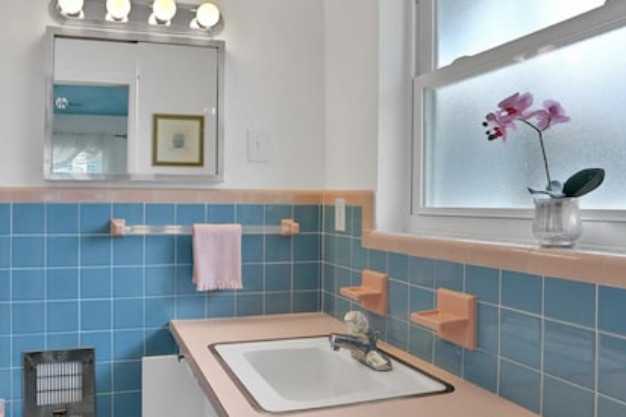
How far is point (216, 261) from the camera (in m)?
1.918
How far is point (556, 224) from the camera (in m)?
1.042
